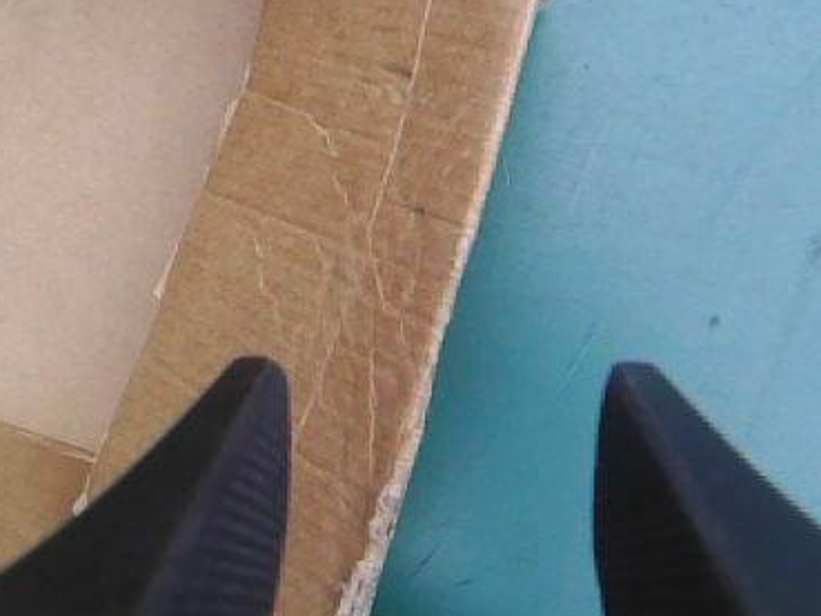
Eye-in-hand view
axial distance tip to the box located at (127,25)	0.228 meters
